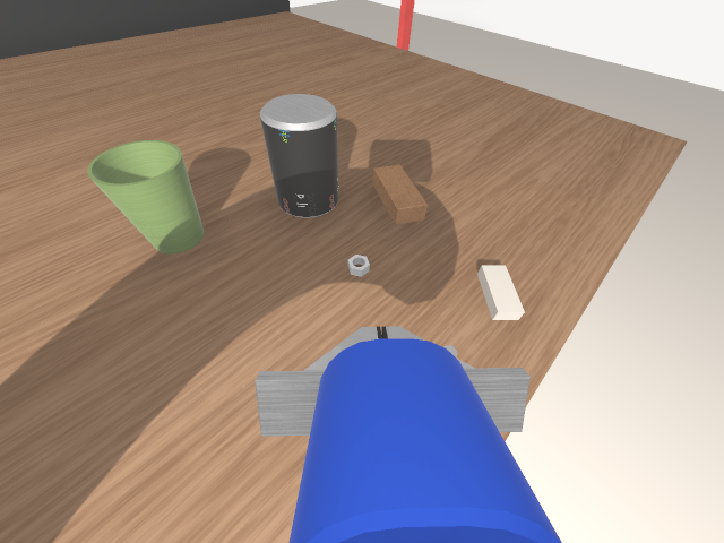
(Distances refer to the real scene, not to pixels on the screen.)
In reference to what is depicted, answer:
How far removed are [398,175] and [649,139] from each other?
1.539ft

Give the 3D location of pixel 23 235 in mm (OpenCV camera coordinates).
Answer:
(-358, -38, 331)

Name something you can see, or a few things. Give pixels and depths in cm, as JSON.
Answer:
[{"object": "cup", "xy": [152, 198], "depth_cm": 26.5}, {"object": "nut", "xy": [359, 261], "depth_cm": 32.0}, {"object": "box", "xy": [398, 195], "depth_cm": 36.2}, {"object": "block", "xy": [500, 293], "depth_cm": 28.8}, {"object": "can", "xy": [302, 153], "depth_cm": 30.0}]

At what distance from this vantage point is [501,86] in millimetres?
653

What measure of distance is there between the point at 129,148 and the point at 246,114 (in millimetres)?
283

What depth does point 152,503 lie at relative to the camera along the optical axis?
192 millimetres

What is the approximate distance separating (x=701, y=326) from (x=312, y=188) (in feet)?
5.55

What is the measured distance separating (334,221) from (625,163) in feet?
1.49

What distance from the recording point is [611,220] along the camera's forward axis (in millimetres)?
385

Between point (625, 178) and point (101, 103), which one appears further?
point (101, 103)

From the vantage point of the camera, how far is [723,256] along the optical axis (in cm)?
149.9

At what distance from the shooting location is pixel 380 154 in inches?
18.22

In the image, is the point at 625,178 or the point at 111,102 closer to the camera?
the point at 625,178

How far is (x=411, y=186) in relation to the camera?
0.37 m

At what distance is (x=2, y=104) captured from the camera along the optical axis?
1.703 ft

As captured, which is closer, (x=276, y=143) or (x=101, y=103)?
(x=276, y=143)

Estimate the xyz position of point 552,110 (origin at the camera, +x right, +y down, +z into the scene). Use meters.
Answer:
(0.356, -0.301, 0.586)

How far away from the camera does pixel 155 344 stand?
259 millimetres
